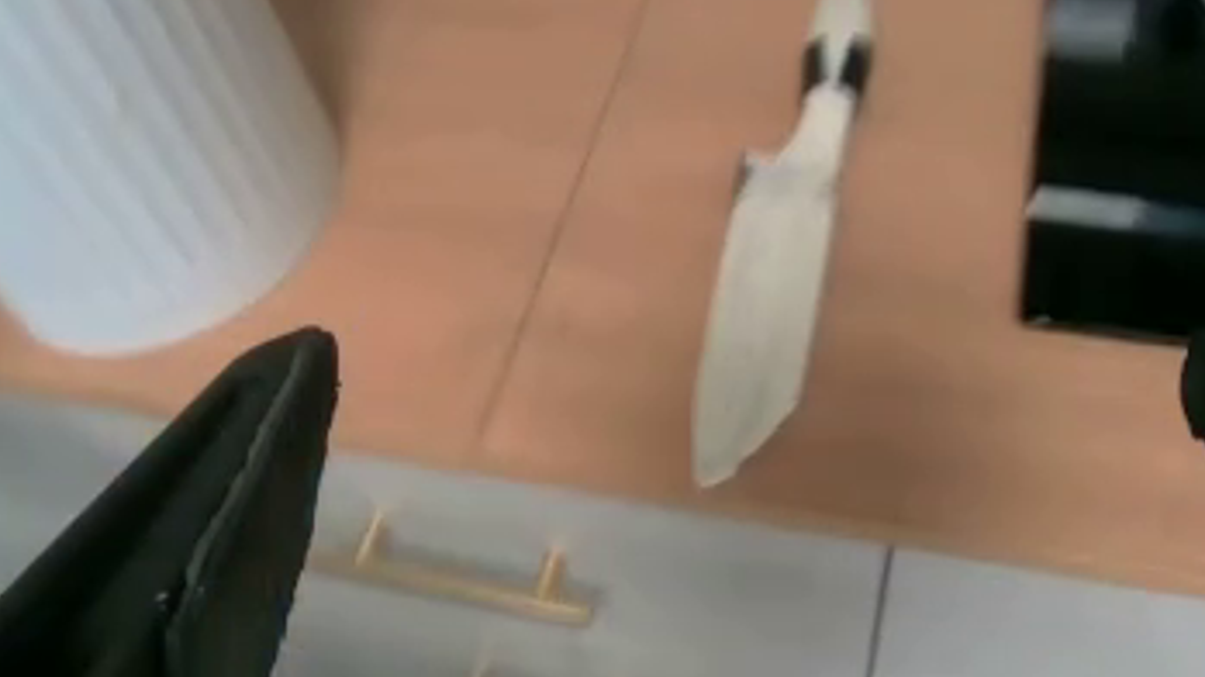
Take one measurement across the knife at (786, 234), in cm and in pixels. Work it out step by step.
Physical size ≈ 3.9 cm
Edges: (729, 222), (830, 243)
Apparent size = √((830 − 729)² + (243 − 222)²) = 103 px
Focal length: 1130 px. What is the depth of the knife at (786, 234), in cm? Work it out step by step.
Distance = focal length × physical size / apparent size = 1130 × 3.9 / 103 = 42.8 cm
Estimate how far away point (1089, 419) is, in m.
0.379
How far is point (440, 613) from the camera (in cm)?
60.3
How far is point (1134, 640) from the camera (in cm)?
40.0
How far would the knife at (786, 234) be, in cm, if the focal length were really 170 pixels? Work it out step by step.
Distance = focal length × physical size / apparent size = 170 × 3.9 / 103 = 6.4 cm
